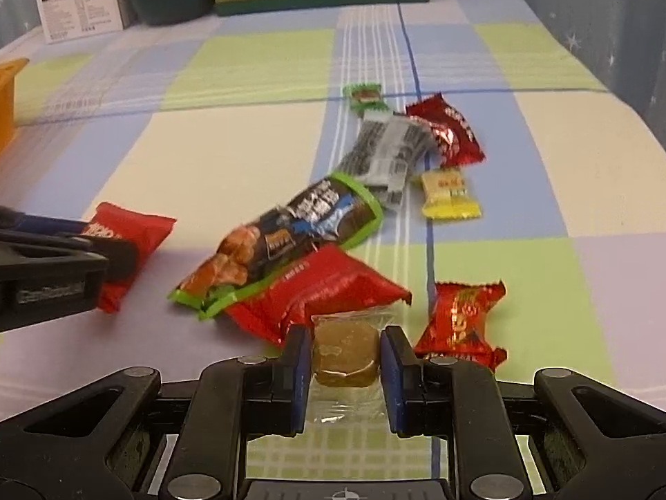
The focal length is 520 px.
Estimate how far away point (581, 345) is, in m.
0.202
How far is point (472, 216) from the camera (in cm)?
27.3
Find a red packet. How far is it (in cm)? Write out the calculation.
Position in the image: (325, 280)
Endpoints: (232, 318), (376, 271)
Span in the image = √((376 − 232)² + (318 − 271)²) = 151 px
True span ≈ 6.3 cm
Distance = focal length × true span / span in the image = 520 × 6.3 / 151 = 21.7 cm
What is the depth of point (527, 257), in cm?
24.8
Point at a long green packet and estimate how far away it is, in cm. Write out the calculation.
Position in the image: (336, 208)
Endpoints: (179, 303), (371, 193)
Span in the image = √((371 − 179)² + (303 − 193)²) = 221 px
True span ≈ 11.1 cm
Distance = focal length × true span / span in the image = 520 × 11.1 / 221 = 26.1 cm
